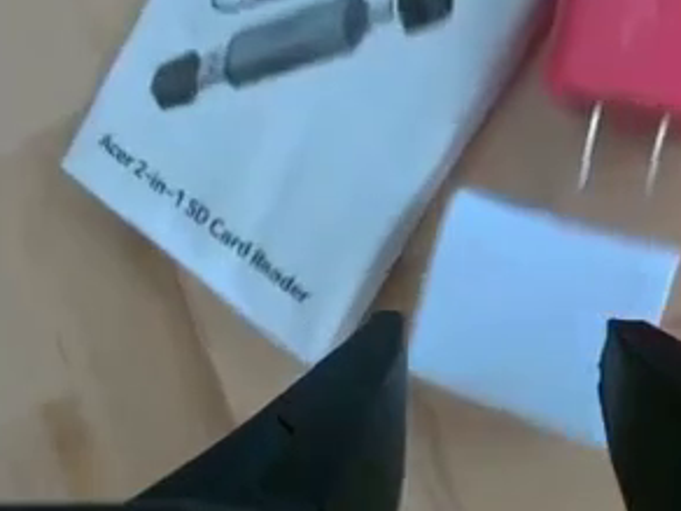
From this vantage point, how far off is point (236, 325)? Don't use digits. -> twenty centimetres
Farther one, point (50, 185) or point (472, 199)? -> point (50, 185)
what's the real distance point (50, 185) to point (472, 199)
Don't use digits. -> thirteen centimetres
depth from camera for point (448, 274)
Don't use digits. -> fifteen centimetres
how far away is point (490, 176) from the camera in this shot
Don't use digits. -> seventeen centimetres
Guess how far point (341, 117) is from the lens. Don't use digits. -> seventeen centimetres
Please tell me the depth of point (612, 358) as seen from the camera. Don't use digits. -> nine centimetres
